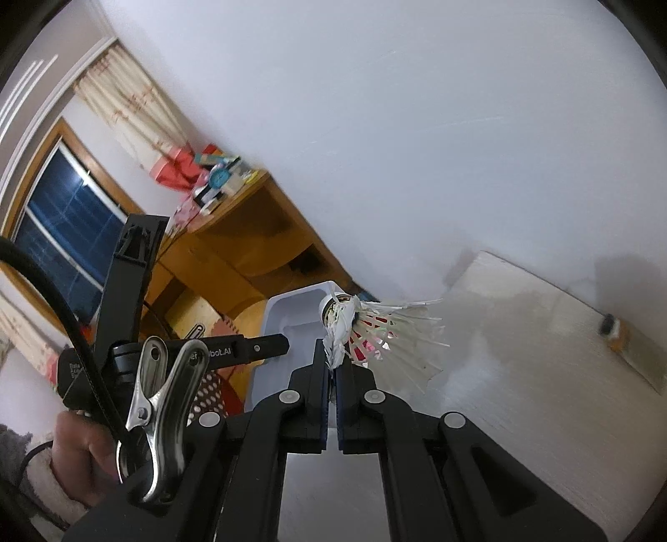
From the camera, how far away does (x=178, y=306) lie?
217.1 cm

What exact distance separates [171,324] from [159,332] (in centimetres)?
17.2

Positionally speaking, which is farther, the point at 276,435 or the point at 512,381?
the point at 512,381

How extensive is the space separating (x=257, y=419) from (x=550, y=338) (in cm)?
25.8

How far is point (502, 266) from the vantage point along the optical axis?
253 millimetres

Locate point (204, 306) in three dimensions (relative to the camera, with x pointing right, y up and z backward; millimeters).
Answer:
(-1200, -225, -2188)

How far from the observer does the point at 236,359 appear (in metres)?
0.188

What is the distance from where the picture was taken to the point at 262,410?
7.3 cm

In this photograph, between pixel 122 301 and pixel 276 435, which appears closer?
pixel 276 435

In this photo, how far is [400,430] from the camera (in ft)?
0.210

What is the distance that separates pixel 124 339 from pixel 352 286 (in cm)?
130.5

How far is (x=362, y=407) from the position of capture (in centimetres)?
7.8

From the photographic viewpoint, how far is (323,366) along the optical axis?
10.2cm

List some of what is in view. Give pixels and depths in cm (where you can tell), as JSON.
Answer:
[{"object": "orange-and-grey packet", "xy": [625, 338]}, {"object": "worn white shuttlecock", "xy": [375, 329]}, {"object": "tray", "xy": [288, 325]}, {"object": "light wood table", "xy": [521, 355], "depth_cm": 19.1}]

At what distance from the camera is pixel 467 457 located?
51 mm

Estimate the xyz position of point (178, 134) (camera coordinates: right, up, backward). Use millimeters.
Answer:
(-1071, 1020, -1335)

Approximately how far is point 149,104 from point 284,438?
2.112 m

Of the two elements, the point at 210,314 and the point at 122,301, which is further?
the point at 210,314
